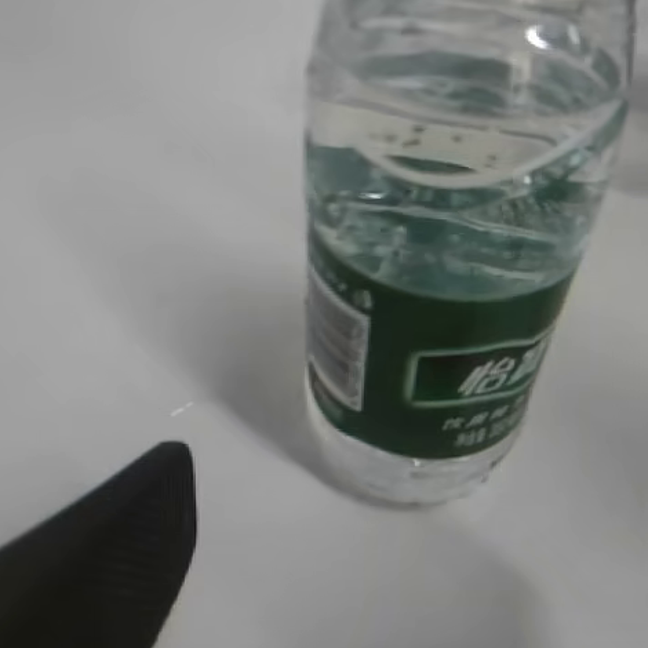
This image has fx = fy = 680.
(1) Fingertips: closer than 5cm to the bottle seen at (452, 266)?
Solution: yes
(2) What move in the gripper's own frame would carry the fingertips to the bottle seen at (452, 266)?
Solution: right 0.3cm, up 3.4cm, forward 1.8cm
